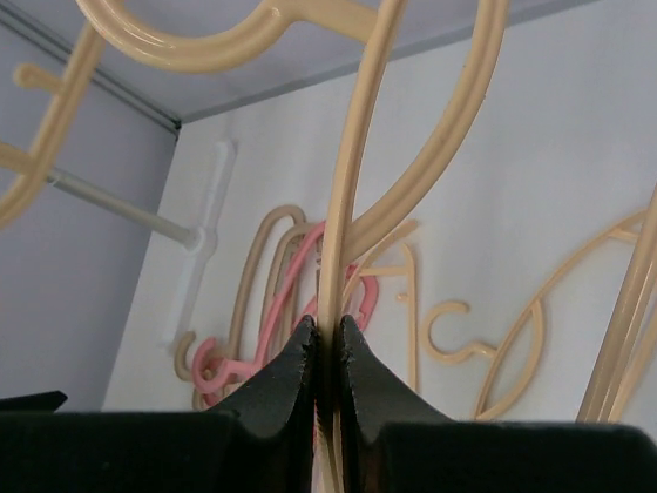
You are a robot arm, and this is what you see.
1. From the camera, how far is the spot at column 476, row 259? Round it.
19 in
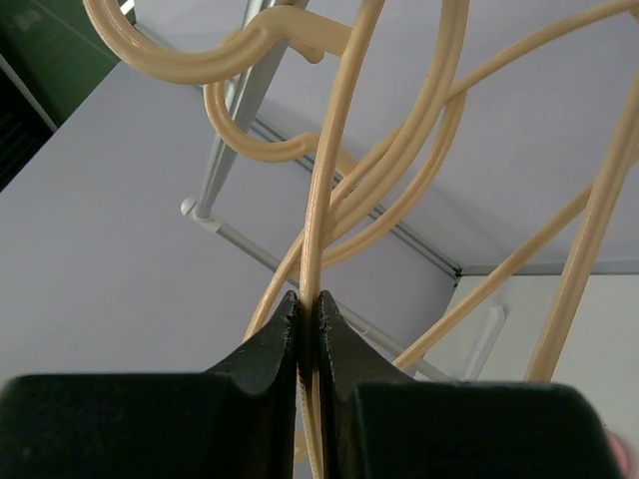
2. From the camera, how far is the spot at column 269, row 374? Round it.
3 in
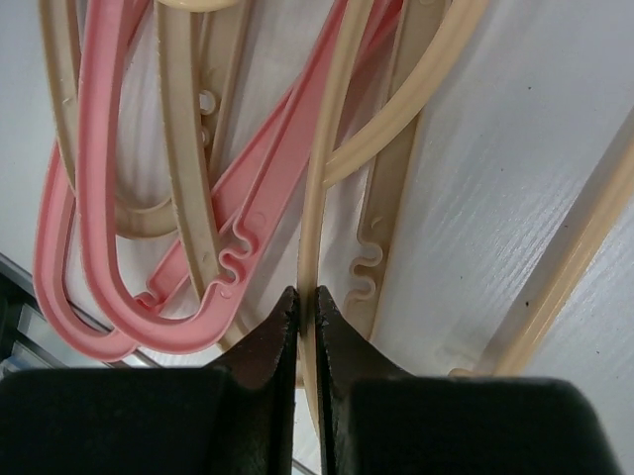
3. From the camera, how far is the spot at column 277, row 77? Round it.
6 in
